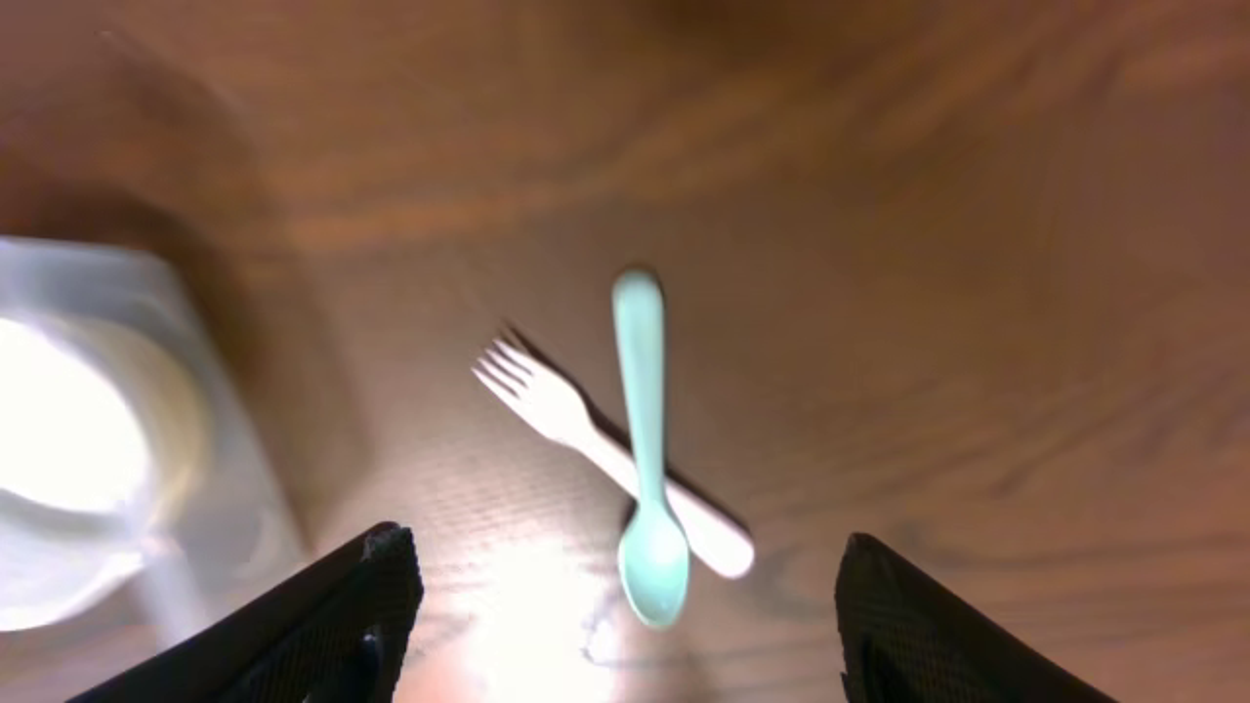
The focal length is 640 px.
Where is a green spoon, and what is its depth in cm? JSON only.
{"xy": [653, 557], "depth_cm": 30.7}
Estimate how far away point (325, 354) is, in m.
0.286
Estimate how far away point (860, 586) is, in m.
0.087
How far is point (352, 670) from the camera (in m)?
0.081
